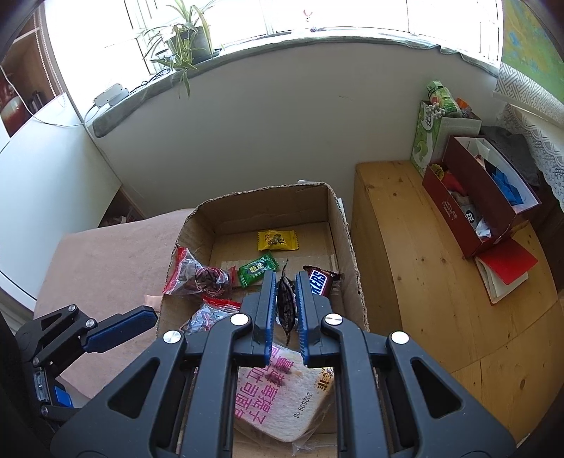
Question: What distance is the green candy at [256, 272] from the camera at?
Answer: 234 millimeters

Question: What's the z-distance of the wrapped toast slice at [282, 398] from the camera?
Answer: 123 millimeters

Question: Find out if the dark snack packet at [286, 303] is farther than 300 millimeters from the camera
(yes/no)
Answer: No

